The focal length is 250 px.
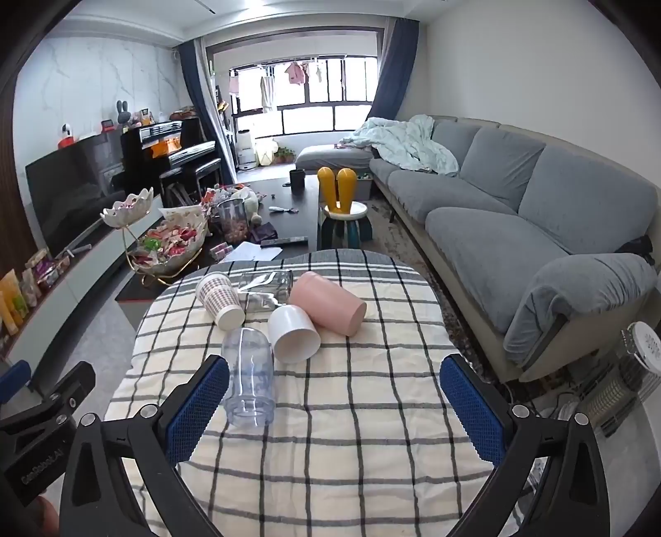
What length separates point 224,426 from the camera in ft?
0.892

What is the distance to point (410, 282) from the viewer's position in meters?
0.493

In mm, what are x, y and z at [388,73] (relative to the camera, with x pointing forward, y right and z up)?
(2358, 689, 2677)

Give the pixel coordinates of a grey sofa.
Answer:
(517, 215)

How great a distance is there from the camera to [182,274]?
69.2 centimetres

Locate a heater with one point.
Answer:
(624,384)

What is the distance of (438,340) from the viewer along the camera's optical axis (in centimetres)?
37.7

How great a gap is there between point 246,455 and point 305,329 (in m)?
0.184

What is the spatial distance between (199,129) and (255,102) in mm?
1432

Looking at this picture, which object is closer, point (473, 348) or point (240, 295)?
point (240, 295)

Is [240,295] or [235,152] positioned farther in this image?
[235,152]

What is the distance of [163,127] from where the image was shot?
1.928 meters

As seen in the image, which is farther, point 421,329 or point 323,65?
point 323,65

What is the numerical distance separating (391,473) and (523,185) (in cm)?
154.9

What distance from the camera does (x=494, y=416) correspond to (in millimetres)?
62

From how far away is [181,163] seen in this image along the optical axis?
1986 mm

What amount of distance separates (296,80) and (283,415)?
4.201 metres

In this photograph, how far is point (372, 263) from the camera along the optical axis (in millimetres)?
550

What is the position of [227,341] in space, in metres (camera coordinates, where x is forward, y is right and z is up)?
(0.316, -0.143, -0.077)
